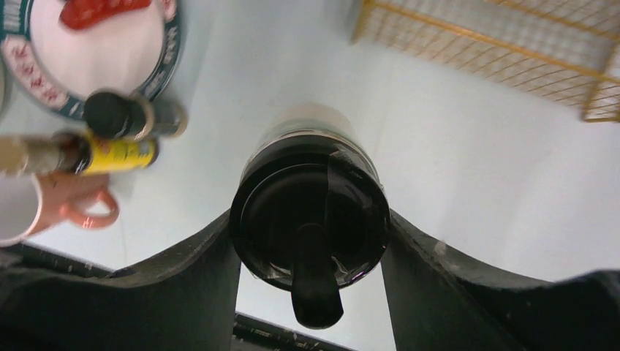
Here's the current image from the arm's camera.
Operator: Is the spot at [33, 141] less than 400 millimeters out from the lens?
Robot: yes
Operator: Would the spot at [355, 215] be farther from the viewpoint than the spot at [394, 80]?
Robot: no
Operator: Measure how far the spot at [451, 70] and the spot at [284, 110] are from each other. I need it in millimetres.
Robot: 181 millimeters
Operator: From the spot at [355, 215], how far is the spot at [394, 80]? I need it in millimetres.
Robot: 254 millimeters
